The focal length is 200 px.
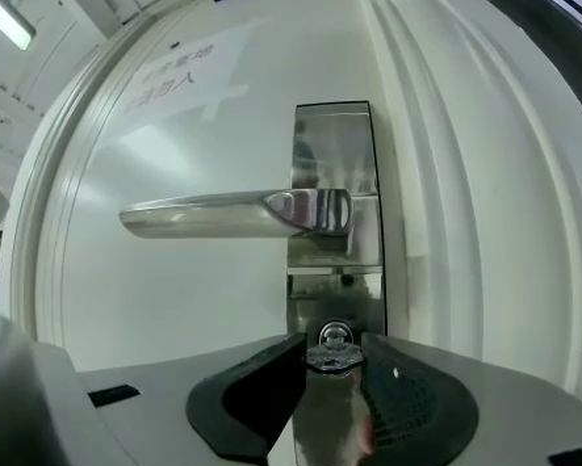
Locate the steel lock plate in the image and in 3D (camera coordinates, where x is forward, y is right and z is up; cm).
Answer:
[333, 155], at (14.9, 3.2, 6.2)

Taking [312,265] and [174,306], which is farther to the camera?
[174,306]

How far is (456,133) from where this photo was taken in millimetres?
96

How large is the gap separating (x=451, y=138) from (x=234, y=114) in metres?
0.207

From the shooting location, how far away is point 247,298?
0.150 metres

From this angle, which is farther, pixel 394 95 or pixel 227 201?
pixel 394 95

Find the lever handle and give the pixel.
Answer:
[231,211]

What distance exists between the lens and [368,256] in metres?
0.122

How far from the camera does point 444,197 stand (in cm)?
9.5

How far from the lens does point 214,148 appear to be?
0.195 meters

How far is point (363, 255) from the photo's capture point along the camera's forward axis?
12.3 centimetres

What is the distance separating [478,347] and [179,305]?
0.730 feet

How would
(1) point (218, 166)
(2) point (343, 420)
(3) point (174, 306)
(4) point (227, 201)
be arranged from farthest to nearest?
(1) point (218, 166), (3) point (174, 306), (2) point (343, 420), (4) point (227, 201)

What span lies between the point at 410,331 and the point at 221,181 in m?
0.194

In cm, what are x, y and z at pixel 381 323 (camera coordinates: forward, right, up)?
(10.9, 5.6, -5.8)

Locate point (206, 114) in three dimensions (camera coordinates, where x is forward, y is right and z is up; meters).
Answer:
(0.215, -0.103, 0.139)

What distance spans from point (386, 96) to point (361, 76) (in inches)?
1.74

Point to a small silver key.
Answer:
(333,357)

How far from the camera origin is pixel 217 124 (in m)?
0.205

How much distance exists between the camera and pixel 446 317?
0.273 feet
